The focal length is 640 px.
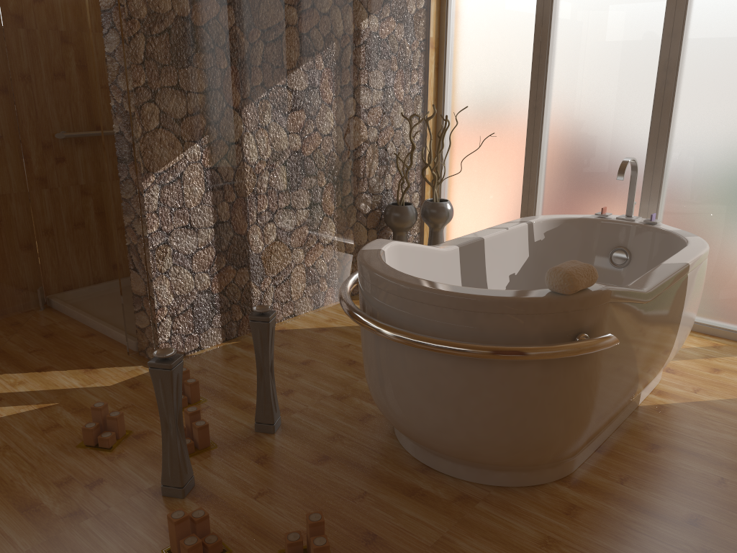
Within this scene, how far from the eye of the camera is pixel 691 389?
2.70m

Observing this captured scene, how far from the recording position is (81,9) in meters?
3.50

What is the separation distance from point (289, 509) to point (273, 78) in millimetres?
1989

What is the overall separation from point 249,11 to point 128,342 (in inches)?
63.4

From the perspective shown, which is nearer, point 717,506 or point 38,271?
point 717,506

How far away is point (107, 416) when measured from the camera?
90.2 inches

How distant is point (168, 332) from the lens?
287 centimetres

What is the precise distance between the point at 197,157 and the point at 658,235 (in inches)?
83.9

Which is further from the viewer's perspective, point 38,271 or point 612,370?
point 38,271

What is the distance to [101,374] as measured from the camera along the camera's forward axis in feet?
9.26

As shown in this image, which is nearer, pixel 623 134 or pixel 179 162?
pixel 179 162

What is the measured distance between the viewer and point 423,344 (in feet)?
5.74

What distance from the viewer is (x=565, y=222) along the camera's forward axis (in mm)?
3177

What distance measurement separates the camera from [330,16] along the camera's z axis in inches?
127

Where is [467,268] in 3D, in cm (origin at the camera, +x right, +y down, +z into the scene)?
(42, -3, 272)

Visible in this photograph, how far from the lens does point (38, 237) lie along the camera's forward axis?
357 centimetres

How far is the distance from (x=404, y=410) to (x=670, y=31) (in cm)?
237

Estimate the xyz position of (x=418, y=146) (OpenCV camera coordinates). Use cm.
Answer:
(31, -81, 399)

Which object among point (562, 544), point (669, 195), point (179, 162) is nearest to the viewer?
point (562, 544)

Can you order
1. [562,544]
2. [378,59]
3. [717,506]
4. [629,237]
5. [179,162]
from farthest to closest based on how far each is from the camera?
[378,59]
[629,237]
[179,162]
[717,506]
[562,544]

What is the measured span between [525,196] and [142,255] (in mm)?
2212

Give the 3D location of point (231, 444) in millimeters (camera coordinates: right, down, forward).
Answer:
(-491, 601, 2284)

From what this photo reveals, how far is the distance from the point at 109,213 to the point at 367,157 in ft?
5.27
